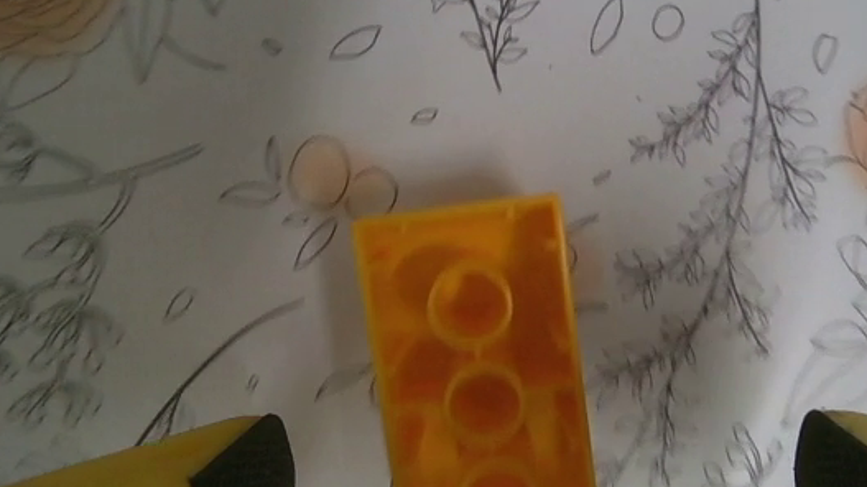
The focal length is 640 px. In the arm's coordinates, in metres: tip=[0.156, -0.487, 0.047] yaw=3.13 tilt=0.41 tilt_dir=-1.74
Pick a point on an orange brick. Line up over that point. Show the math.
Orange brick: pixel (479, 397)
Going straight down, the gripper lands at: (538, 422)
Offset right in the image: about -0.009 m
Offset up in the image: about 0.004 m
Image right, in the arm's axes = (cos(yaw), sin(yaw)) = (cos(3.13), sin(3.13)) = (-1.000, 0.012)
Image up, in the arm's axes = (-sin(yaw), cos(yaw)) = (-0.012, -1.000)
Move = offset right * image right + offset up * image up = -0.009 * (-1.000, 0.012) + 0.004 * (-0.012, -1.000) = (0.009, -0.004) m
Target = tip + move = (0.156, -0.487) + (0.009, -0.004) = (0.165, -0.491) m
Length of the move = sqrt(0.009^2 + (-0.004)^2) = 0.010 m
Already lined up (within 0.02 m)? 0.010 < 0.02, so yes
